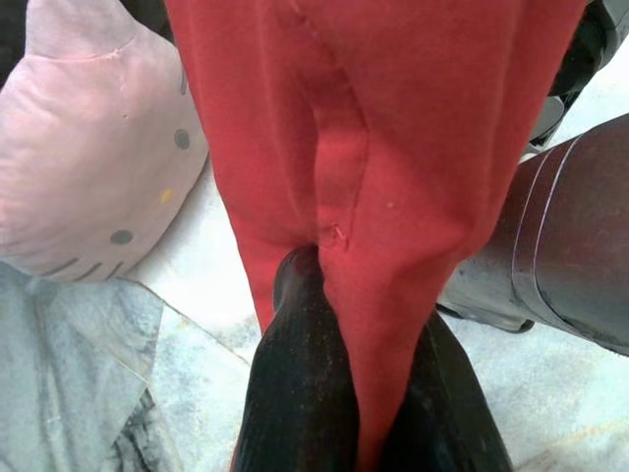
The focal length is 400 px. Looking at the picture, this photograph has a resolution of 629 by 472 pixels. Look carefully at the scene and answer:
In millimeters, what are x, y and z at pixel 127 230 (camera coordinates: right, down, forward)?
(-301, -7, 634)

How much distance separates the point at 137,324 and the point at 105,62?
44.2 centimetres

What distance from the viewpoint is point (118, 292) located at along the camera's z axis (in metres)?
0.736

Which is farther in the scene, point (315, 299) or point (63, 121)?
point (63, 121)

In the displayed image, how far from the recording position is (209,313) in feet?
2.275

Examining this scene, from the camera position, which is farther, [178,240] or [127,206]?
[178,240]

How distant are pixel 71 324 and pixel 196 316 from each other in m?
0.259

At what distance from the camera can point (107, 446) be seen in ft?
2.316

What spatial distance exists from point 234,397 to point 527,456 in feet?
1.483

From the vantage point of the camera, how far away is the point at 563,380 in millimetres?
582

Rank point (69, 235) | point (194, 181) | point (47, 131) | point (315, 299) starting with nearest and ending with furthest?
point (315, 299)
point (47, 131)
point (69, 235)
point (194, 181)

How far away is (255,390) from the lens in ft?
0.186

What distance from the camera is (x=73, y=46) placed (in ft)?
1.552

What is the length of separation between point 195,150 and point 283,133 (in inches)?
25.75

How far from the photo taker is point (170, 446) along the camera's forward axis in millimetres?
682

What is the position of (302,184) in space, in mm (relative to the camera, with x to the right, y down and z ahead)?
(-2, -9, 68)

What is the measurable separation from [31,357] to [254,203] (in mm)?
886

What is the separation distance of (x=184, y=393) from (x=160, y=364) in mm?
67

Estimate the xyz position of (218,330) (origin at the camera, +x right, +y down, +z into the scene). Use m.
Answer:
(-0.169, 0.165, 0.686)

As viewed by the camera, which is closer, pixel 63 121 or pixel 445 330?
pixel 445 330

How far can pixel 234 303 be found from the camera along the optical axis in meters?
0.686

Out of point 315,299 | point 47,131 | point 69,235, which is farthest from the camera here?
point 69,235

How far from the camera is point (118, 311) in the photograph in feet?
2.403
